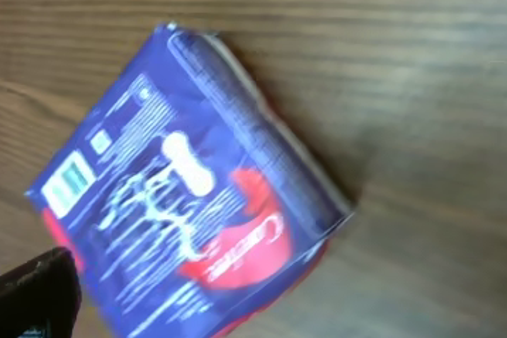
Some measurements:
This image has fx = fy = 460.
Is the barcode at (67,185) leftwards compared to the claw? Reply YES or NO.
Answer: YES
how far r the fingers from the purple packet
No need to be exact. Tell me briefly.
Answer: Estimated at 111mm.
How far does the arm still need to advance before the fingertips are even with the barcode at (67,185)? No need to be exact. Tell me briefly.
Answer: Roughly 113mm ahead of the tips.
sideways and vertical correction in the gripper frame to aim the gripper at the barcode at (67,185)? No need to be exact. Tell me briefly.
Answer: It's 112mm left and 56mm down.
